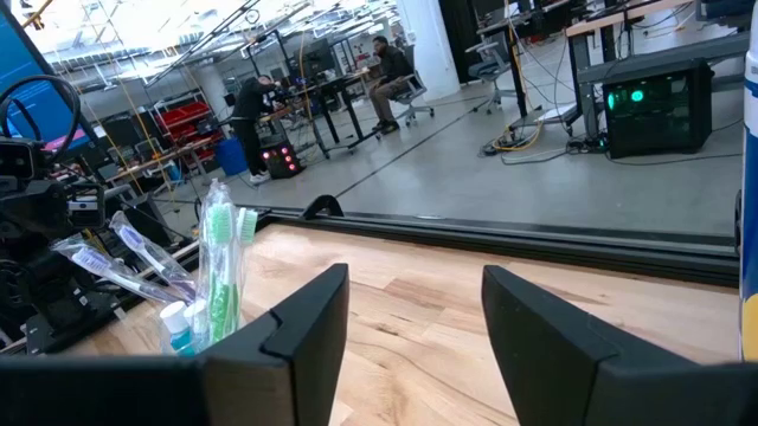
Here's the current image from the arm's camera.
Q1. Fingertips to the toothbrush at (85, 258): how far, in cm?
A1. 39.8 centimetres.

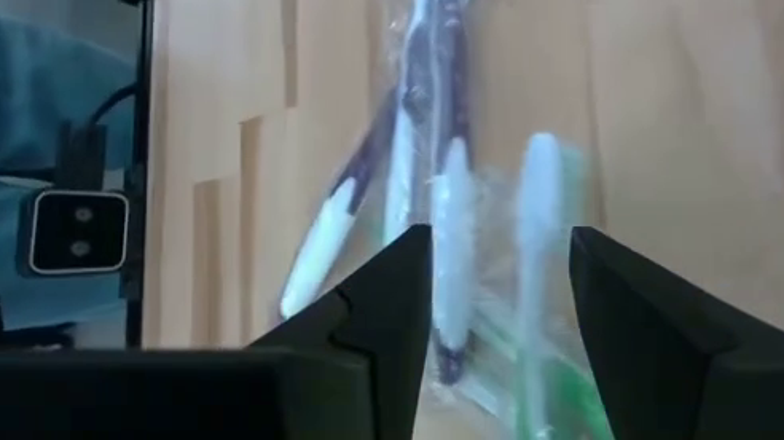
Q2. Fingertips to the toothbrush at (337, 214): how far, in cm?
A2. 9.5 centimetres.

